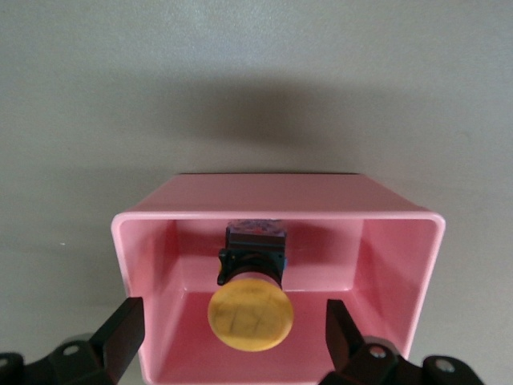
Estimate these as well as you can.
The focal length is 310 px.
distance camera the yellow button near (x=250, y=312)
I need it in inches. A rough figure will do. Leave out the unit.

5

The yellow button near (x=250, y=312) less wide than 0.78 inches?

no

